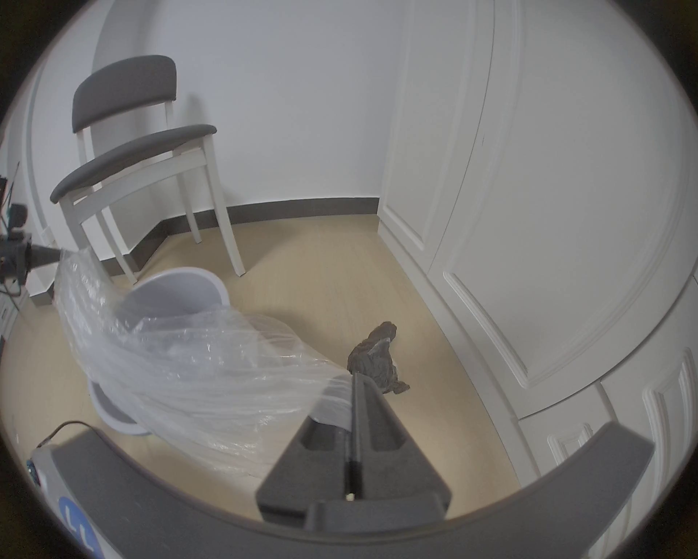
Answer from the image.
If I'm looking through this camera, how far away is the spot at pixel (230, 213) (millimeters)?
781mm.

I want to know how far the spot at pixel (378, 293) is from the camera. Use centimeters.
56cm.

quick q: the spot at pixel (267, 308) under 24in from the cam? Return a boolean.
True

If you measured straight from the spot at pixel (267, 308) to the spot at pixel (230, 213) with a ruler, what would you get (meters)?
0.60m.

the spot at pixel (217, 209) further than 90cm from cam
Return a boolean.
False

